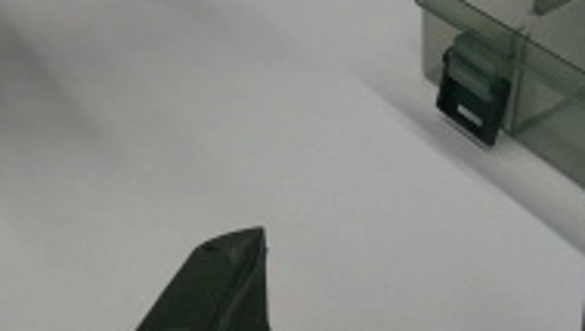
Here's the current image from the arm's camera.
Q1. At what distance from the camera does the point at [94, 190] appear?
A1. Approximately 9.3 inches

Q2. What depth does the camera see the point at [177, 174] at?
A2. Approximately 9.3 inches

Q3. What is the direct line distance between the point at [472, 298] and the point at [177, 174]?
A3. Approximately 4.3 inches

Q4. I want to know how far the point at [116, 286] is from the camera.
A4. Approximately 8.0 inches

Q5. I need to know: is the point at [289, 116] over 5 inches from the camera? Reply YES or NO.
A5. YES

